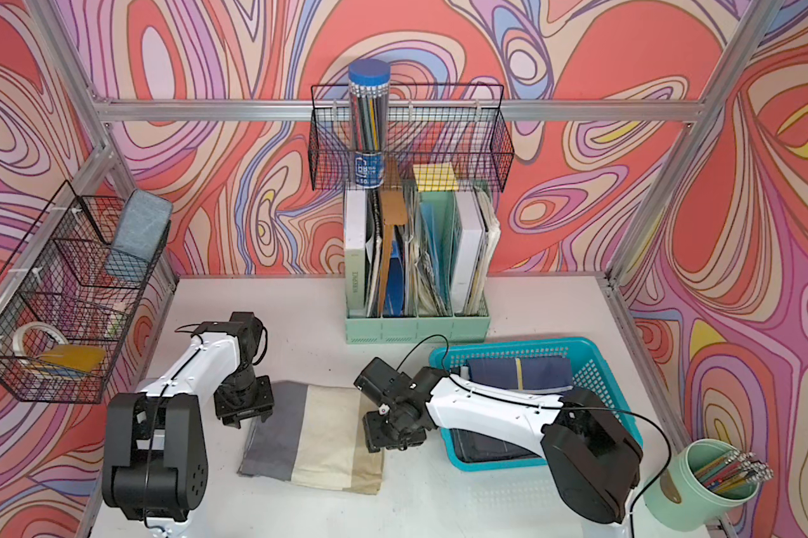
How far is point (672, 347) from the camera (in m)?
1.039
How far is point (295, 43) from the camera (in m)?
0.845
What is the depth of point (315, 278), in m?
1.261
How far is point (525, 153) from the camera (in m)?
1.018
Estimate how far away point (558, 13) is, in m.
0.811
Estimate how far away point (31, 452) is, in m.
0.772
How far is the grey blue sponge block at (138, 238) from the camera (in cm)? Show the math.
Endpoints: (122, 280), (153, 195)
True size ≈ 16.0 cm
Size in pixels = √((153 − 122)² + (280 − 195)²) = 90 px
Focal length ≈ 470 px
Depth = focal length × true size / size in pixels = 470 × 16.0 / 90 = 83.6 cm
